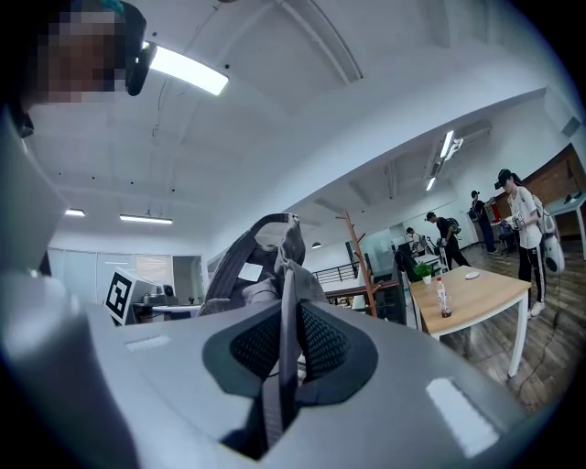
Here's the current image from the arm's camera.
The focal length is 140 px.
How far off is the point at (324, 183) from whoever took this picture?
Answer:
130.5 cm.
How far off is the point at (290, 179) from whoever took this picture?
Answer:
162.4 cm.
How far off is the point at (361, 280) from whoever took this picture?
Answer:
394.8 cm.
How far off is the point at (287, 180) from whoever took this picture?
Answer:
165.9 cm.
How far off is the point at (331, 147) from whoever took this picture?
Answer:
127.6 cm.
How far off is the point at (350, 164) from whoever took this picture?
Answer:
113.7 cm.
